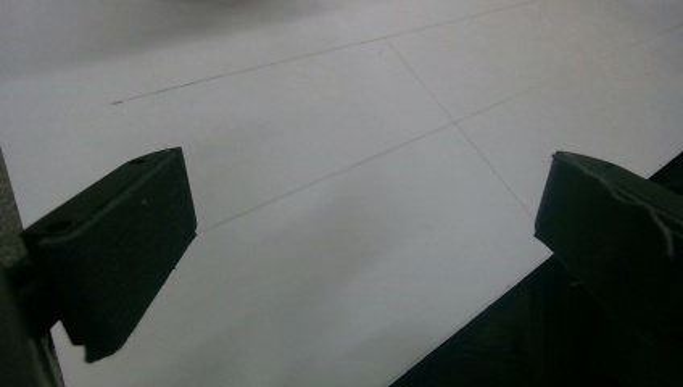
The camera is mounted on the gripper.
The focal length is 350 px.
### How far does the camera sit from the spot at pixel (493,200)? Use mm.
227 mm

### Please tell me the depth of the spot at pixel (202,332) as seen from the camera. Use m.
0.151 m

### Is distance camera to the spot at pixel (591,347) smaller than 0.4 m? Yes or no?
yes

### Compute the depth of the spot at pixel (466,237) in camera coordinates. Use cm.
20.8 cm

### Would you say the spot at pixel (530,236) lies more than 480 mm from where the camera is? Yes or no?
no

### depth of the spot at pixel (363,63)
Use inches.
10.2 in

